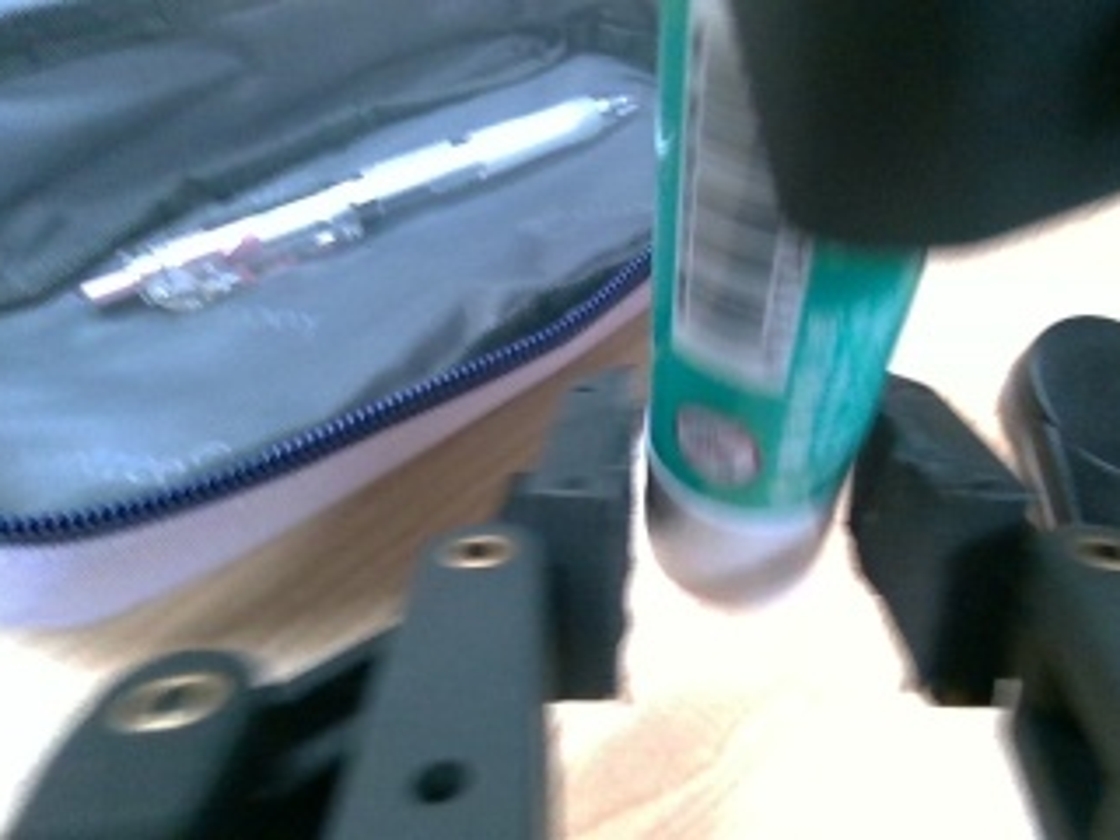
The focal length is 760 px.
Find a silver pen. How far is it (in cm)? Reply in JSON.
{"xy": [180, 271], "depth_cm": 16.6}
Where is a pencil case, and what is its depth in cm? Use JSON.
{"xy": [152, 432], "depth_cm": 14.6}
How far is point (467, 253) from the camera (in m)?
0.186
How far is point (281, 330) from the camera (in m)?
0.166
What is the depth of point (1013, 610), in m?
0.075
